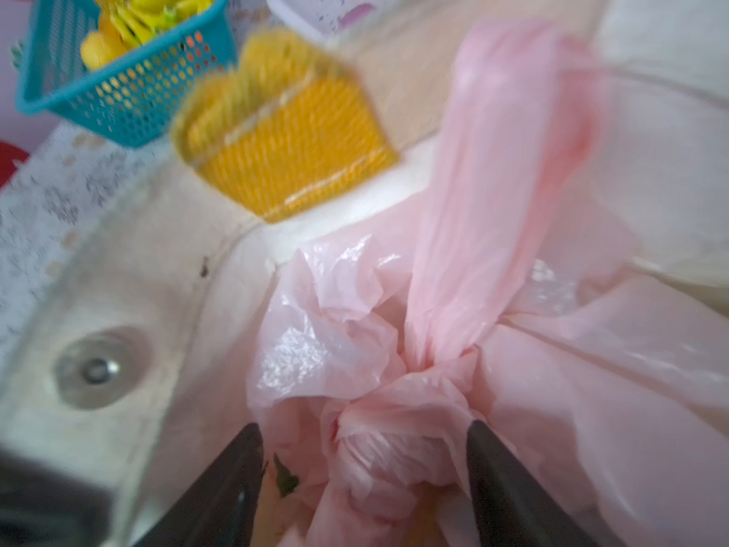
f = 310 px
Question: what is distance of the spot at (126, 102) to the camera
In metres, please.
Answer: 0.364

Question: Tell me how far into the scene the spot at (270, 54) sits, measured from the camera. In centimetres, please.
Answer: 5.6

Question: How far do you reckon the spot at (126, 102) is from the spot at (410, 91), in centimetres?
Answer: 44.7

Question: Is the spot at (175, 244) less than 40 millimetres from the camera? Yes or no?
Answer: No

